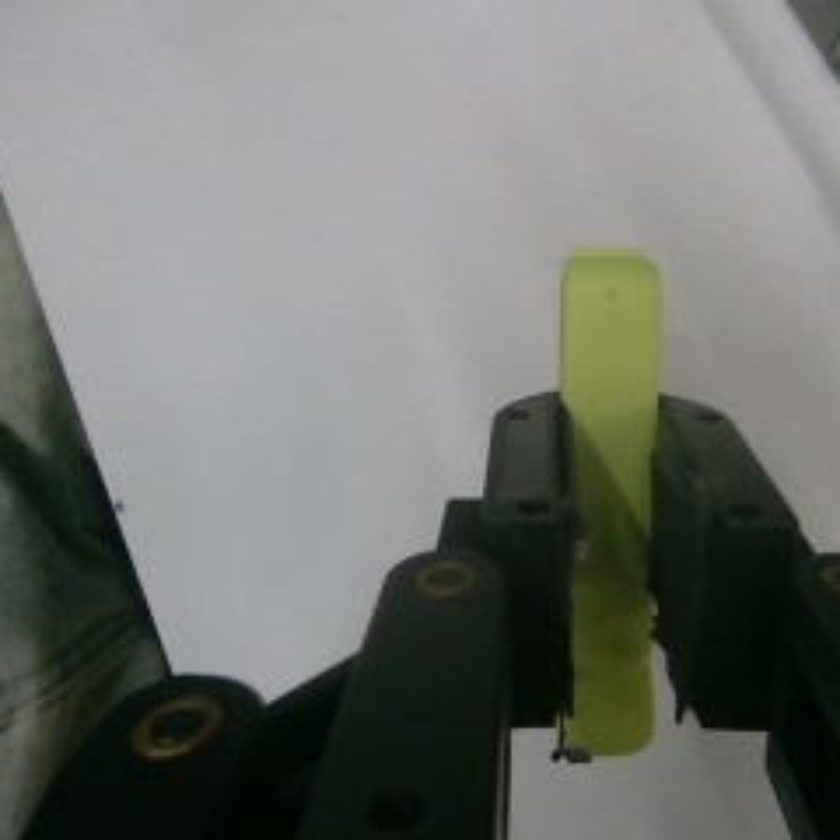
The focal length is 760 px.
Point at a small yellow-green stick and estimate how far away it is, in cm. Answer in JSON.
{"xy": [610, 281], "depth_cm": 8.7}
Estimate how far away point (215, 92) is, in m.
0.193
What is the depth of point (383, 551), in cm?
17.0
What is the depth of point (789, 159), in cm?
18.7
